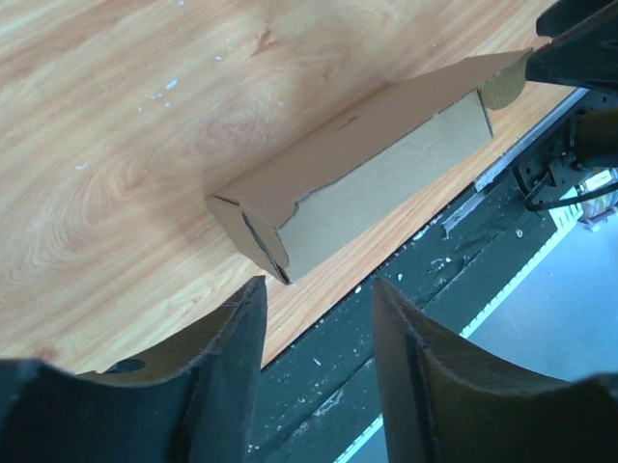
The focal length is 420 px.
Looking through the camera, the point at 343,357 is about 36.6 cm away.
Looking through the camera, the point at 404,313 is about 10.6 cm away.
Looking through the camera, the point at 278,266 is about 23.4 cm away.
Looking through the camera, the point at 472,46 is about 38.3 cm away.
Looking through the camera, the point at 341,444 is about 37.3 cm away.
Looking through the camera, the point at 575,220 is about 46.9 cm away.
